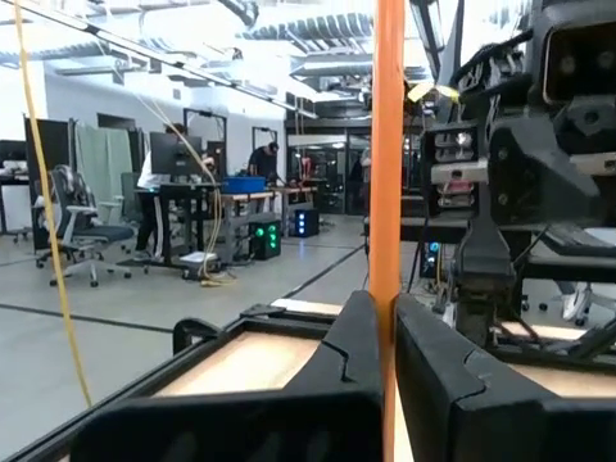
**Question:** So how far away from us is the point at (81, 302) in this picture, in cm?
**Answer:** 348.0cm or so.

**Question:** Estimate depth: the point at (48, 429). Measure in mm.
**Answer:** The depth is 1846mm.

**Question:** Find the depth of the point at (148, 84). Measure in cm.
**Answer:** 568.1cm or so.

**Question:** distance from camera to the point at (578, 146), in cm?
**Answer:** 21.0cm from the camera.

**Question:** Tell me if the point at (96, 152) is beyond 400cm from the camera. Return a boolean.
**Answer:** true

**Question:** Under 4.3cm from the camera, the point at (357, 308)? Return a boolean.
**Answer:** false

